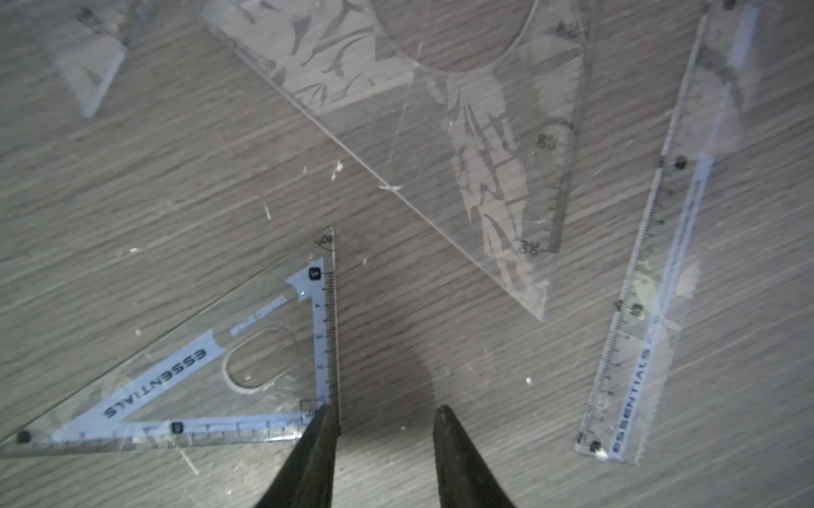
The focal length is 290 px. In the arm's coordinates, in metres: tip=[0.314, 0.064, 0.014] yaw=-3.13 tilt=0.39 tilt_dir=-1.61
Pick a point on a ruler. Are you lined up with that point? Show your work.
Ruler: pixel (719, 83)
Where the gripper would land: (394, 410)
Gap right in the image ≈ 0.107 m
Gap up in the image ≈ 0.105 m
Image right, in the arm's axes = (cos(yaw), sin(yaw)) = (cos(-3.13), sin(-3.13)) = (-1.000, -0.012)
Image up, in the arm's axes = (-sin(yaw), cos(yaw)) = (0.012, -1.000)
Move = gap right × image right + gap up × image up = 0.107 × (-1.000, -0.012) + 0.105 × (0.012, -1.000) = (-0.106, -0.106) m
Target = tip + move = (0.314, 0.064) + (-0.106, -0.106) = (0.208, -0.042) m
Distance to move = √((-0.106)² + (-0.106)²) = 0.150 m
Lined up (within 0.02 m)? 0.150 ≥ 0.02, so no
